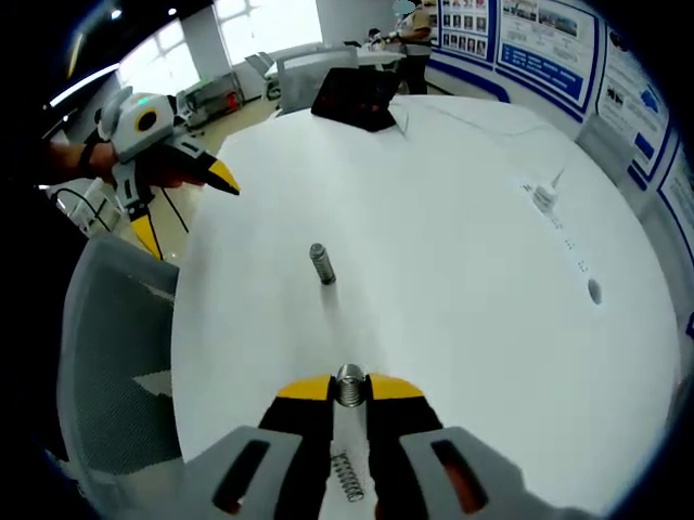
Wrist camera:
Which is at a greater distance from the camera, the point at (313, 271) or the point at (369, 197)?
The farther one is the point at (369, 197).

Which is at a greater distance from the camera, the point at (196, 349) or the point at (459, 166)?
The farther one is the point at (459, 166).

Which is at a greater distance from the camera, the point at (486, 180) or the point at (458, 366)?
The farther one is the point at (486, 180).

distance from camera to the point at (399, 223), in millimeters?
Looks like 273 mm.

Between the point at (399, 223) and the point at (369, 197), what's the distance, in millimeters?
It's about 61 mm.

Say how far the point at (458, 366) is from the point at (313, 271). Report lengths in millimeters.
The distance is about 180 mm.

